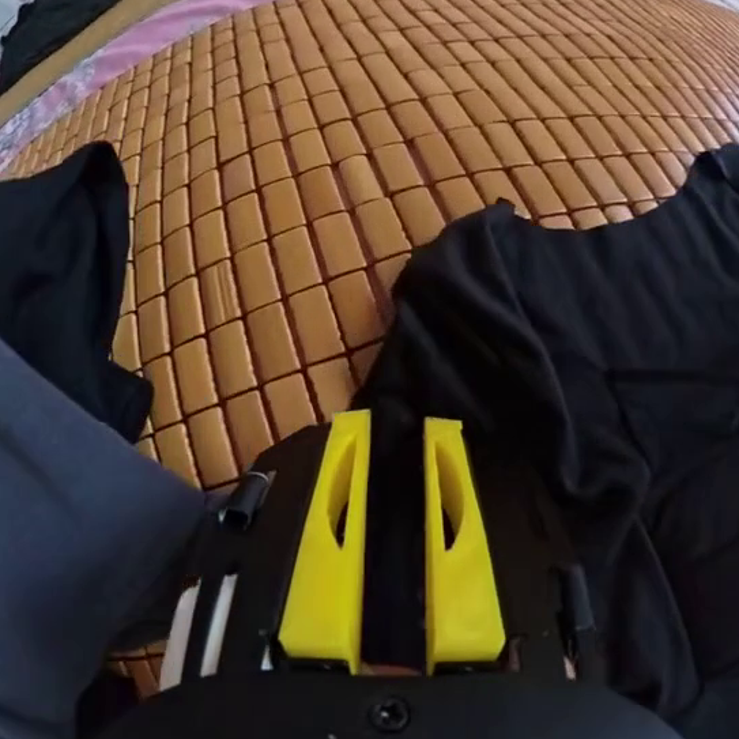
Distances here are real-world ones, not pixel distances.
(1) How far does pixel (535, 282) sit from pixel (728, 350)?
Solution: About 14.8 cm.
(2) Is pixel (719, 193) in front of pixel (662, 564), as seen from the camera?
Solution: No.
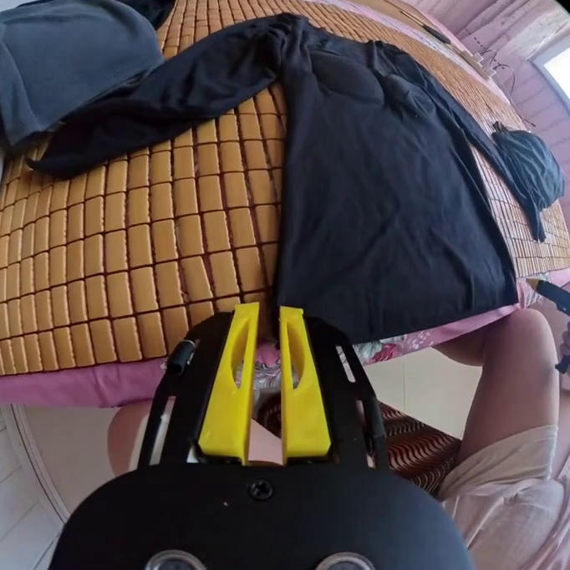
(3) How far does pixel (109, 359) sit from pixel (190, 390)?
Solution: About 15.8 cm.
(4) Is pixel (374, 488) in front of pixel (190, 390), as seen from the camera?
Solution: Yes.
